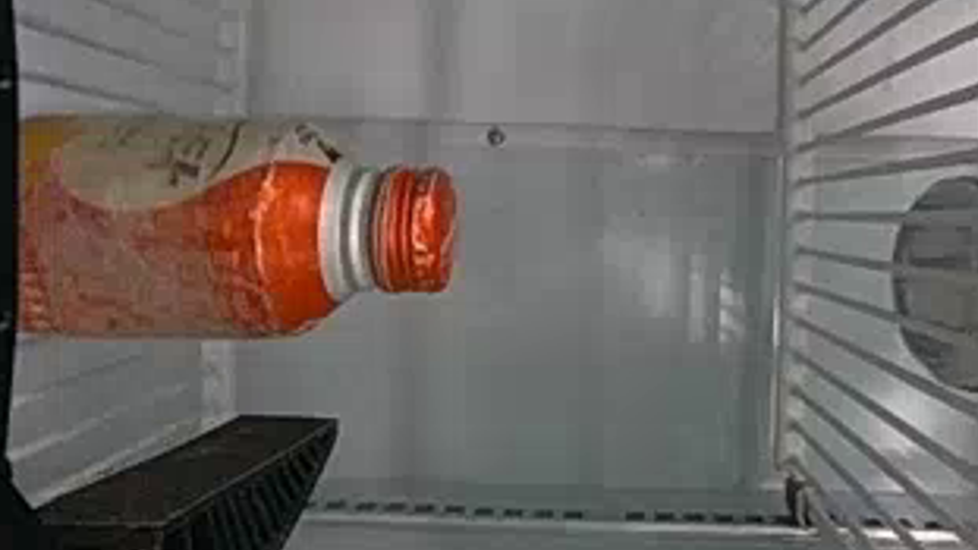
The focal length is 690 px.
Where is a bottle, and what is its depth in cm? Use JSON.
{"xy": [209, 227], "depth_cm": 17.6}
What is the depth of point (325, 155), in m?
0.197
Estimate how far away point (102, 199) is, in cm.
17.8
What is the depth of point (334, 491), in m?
0.336
